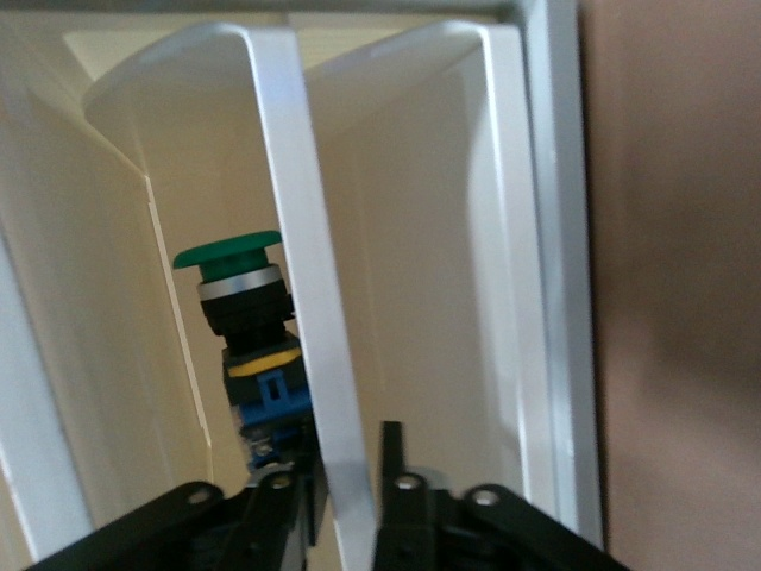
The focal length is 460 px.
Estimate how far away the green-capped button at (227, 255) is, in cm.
14.5
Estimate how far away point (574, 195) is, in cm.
14.4
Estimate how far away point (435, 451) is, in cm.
23.0
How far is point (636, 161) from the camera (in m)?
0.128
